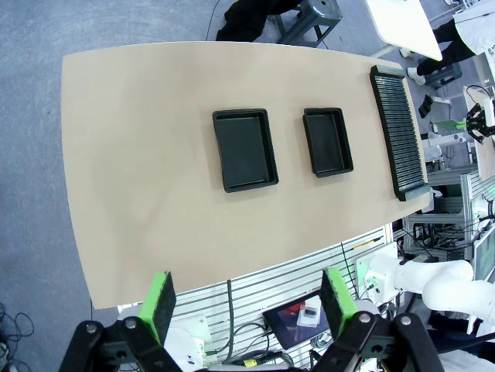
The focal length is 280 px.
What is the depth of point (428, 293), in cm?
67.1
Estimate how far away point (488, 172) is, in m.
1.326
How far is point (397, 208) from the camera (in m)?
0.886
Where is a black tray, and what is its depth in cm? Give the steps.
Position in the image: (241, 129)
Opposite edges: (239, 110), (252, 188)
Size in the image = √((252 - 239)² + (188 - 110)²) = 79 px
Actual size ≈ 19.0 cm
Distance from the camera = focal length × actual size / size in the image = 280 × 19.0 / 79 = 67.3 cm
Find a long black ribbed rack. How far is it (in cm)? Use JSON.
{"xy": [401, 139], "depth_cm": 88.2}
